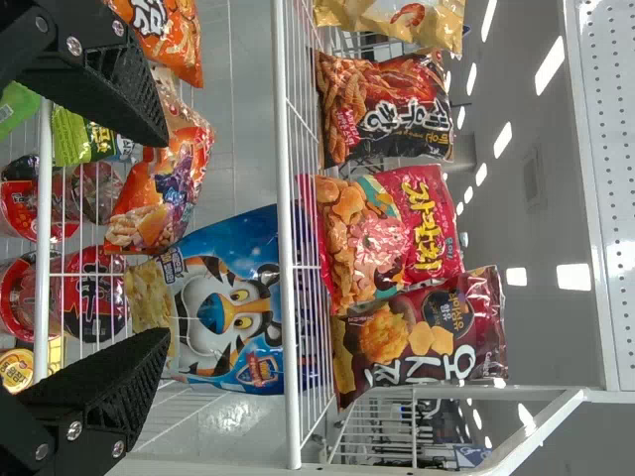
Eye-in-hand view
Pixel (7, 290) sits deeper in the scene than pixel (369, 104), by 8 centimetres.
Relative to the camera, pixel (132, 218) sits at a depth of 48 centimetres.
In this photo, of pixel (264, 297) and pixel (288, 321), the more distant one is pixel (264, 297).
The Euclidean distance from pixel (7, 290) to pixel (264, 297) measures 40 centimetres.
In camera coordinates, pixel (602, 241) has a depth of 51 centimetres.
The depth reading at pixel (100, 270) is 56 centimetres.
